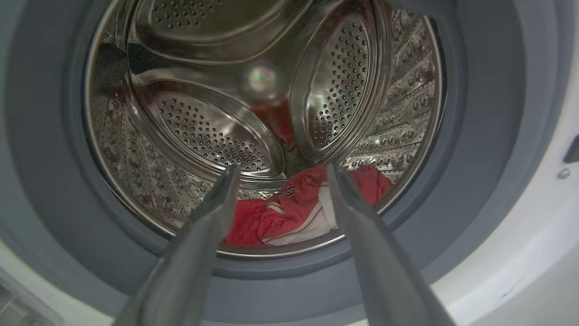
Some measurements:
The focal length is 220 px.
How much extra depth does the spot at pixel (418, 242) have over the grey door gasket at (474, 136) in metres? 0.030 meters
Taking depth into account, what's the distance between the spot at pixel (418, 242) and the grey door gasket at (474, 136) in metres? 0.115 meters
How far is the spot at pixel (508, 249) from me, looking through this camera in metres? 0.183 meters
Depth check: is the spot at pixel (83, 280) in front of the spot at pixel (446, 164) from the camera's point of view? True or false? true
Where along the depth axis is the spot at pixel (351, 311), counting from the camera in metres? 0.212 meters
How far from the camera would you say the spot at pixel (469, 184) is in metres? 0.197 meters
